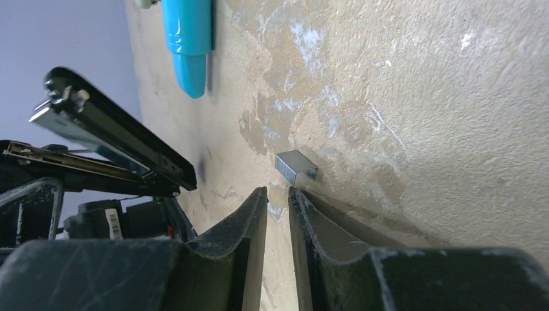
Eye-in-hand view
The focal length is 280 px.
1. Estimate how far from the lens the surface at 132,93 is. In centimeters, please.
About 64.3 centimeters.
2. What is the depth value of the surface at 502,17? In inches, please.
About 2.5 inches.
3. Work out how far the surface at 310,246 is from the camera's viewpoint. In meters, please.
About 0.077 meters.
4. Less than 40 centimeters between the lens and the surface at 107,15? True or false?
False.
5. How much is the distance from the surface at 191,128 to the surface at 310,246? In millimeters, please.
About 252 millimeters.
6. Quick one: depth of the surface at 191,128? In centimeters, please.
About 30.0 centimeters.
